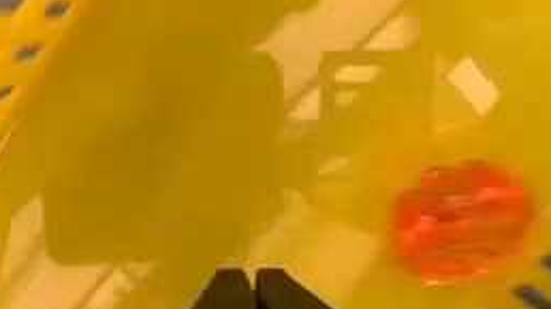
grip width for the orange trinket (centimeters) = 2.6
depth at the yellow basket (centimeters) = 11.1
